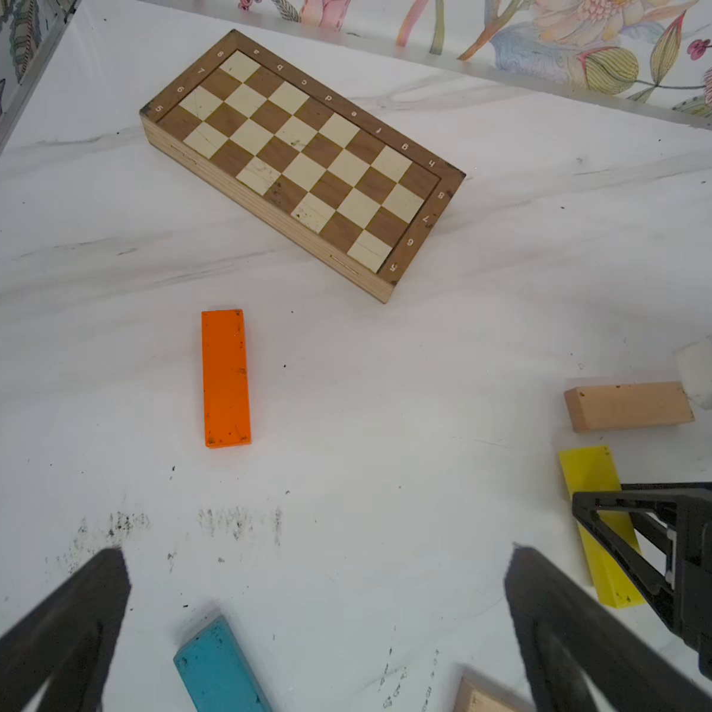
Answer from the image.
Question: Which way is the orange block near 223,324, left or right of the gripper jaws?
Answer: left

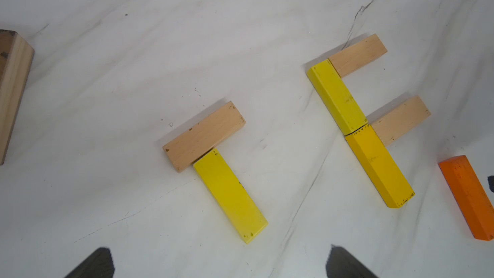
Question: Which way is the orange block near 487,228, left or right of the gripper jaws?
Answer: right

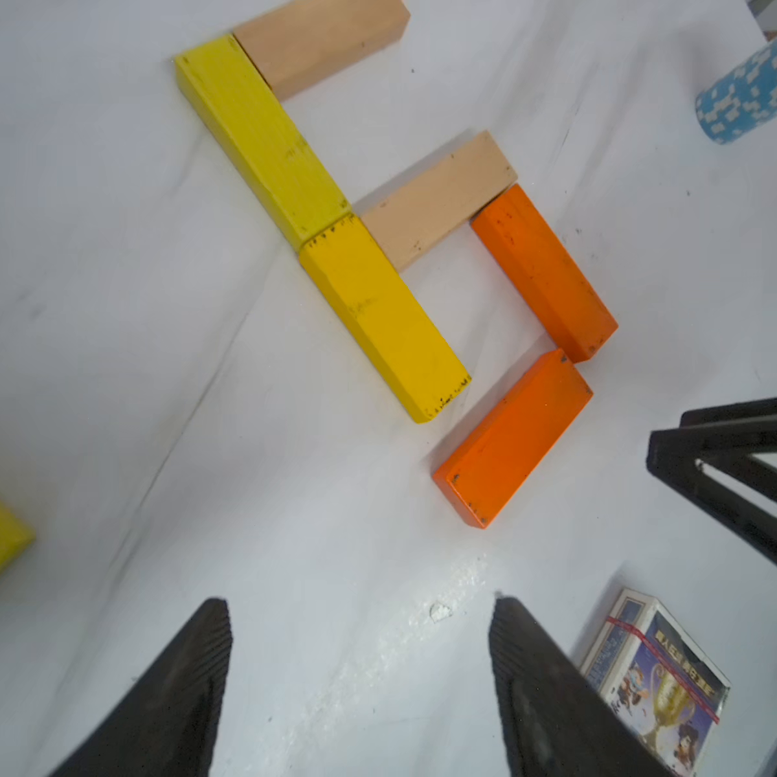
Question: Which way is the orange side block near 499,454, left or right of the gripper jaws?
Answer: right

